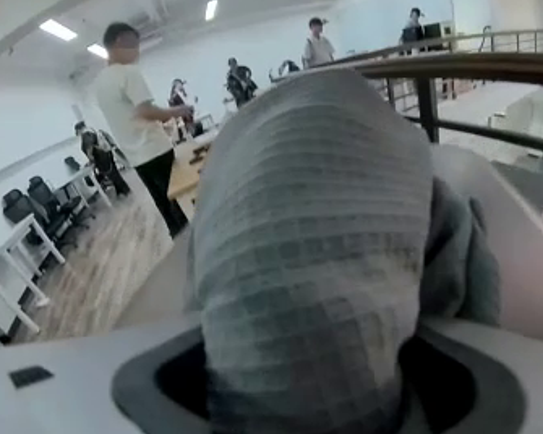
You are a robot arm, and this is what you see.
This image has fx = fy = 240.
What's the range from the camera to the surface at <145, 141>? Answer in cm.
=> approximately 147.5 centimetres
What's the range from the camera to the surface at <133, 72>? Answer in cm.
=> approximately 127.7 centimetres
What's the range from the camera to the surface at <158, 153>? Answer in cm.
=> approximately 154.3 centimetres
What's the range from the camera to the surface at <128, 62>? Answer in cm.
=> approximately 130.3 centimetres
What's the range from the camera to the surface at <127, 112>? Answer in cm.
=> approximately 135.0 centimetres
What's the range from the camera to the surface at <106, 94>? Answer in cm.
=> approximately 126.7 centimetres
